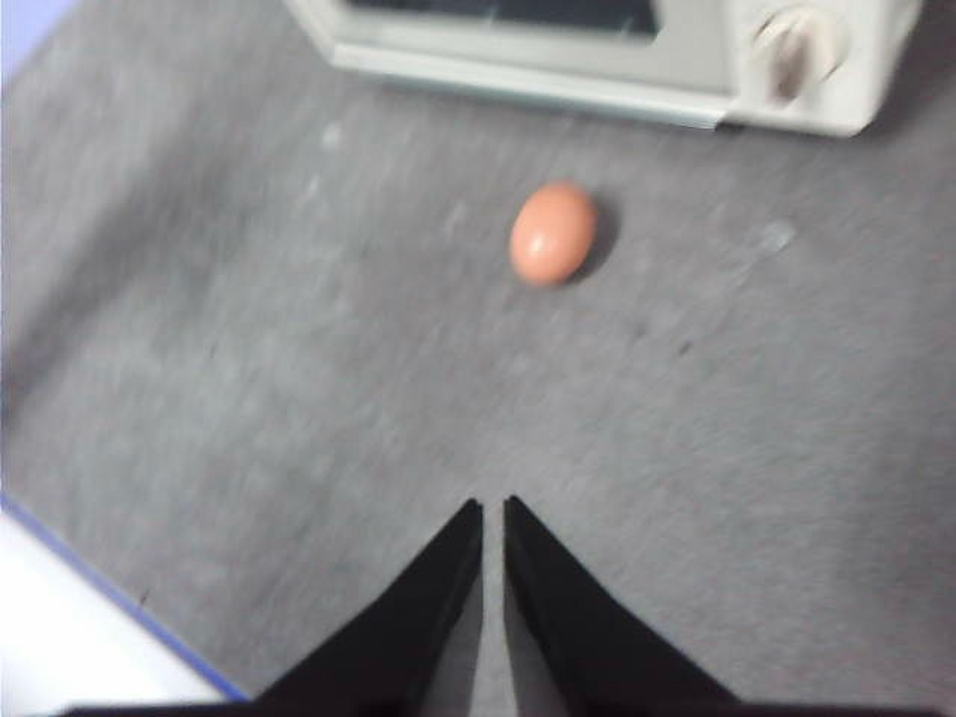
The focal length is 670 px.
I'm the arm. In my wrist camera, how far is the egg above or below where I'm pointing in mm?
Up: 4 millimeters

